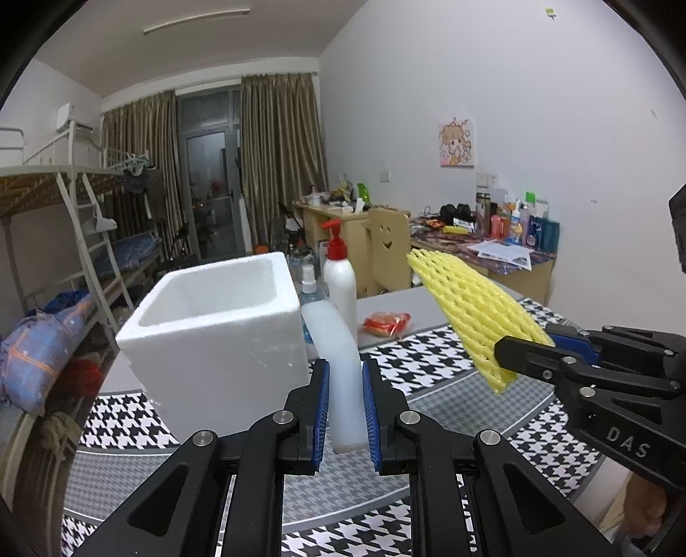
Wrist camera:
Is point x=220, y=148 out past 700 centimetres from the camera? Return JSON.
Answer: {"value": false}
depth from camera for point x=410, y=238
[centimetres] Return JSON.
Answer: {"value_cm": 110}
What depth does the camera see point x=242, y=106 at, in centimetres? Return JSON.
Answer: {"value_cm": 274}
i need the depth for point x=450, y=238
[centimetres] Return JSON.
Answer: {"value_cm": 109}
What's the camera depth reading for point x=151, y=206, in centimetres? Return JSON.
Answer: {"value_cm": 248}
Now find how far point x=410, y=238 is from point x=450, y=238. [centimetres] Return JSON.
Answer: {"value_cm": 18}
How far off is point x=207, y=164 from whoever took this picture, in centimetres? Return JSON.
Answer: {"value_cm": 304}
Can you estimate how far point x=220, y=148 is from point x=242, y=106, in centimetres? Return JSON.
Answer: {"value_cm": 70}
